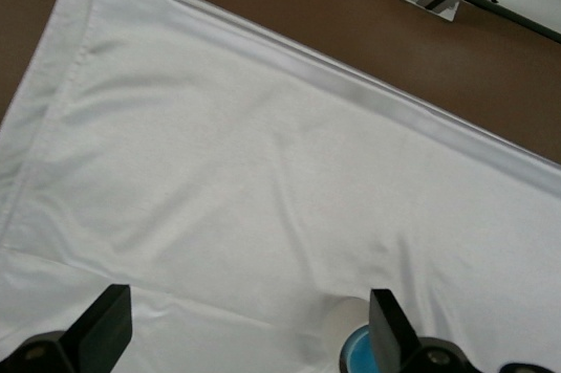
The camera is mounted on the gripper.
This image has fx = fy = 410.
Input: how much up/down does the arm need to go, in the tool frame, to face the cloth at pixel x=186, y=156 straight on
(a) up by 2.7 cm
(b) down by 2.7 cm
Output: a
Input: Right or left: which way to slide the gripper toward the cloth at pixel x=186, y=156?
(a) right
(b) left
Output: b
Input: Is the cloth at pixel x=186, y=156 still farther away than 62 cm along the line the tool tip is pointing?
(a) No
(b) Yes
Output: a
